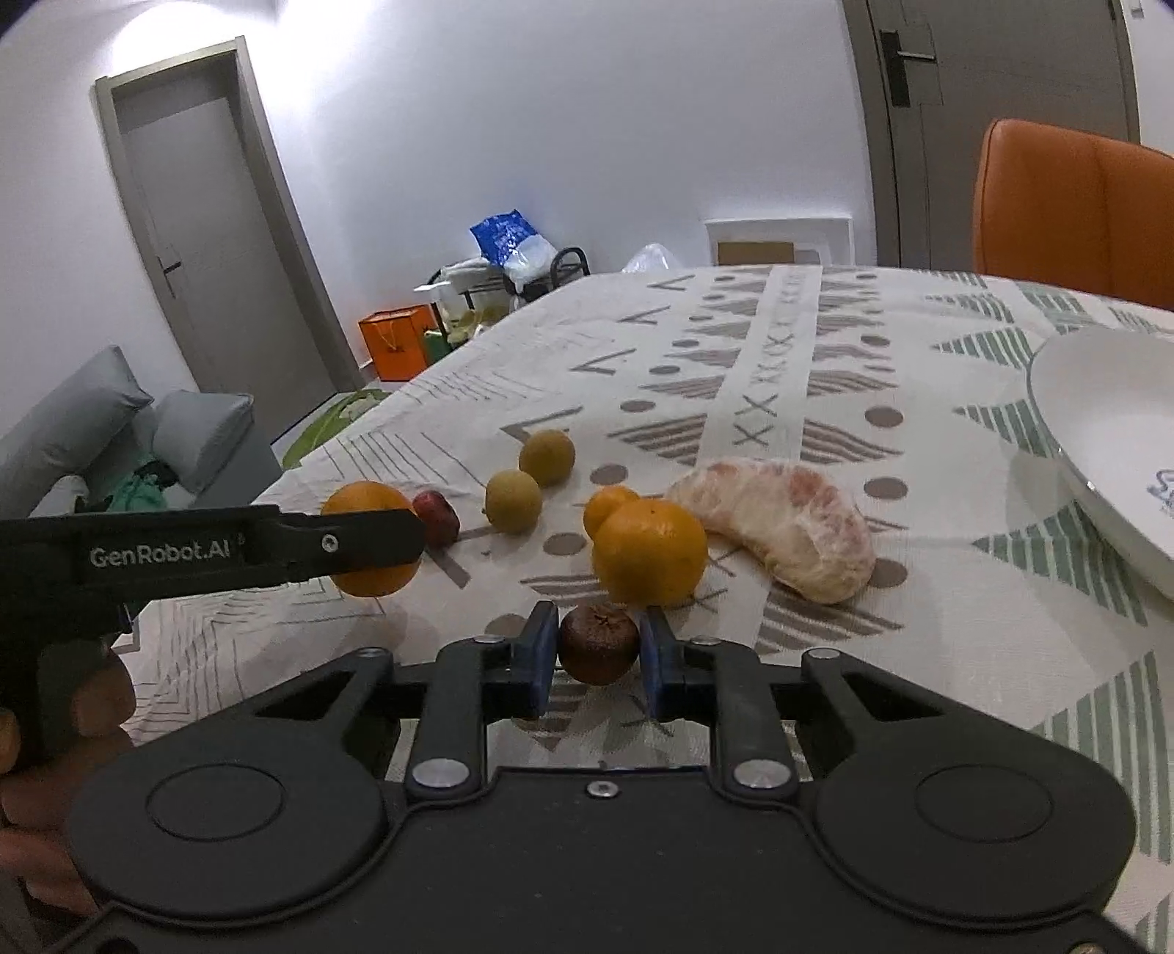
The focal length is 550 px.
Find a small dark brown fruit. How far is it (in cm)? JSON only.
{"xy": [599, 644], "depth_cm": 12.0}
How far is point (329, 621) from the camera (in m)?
0.210
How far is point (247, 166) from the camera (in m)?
1.874
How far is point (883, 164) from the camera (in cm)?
120.4
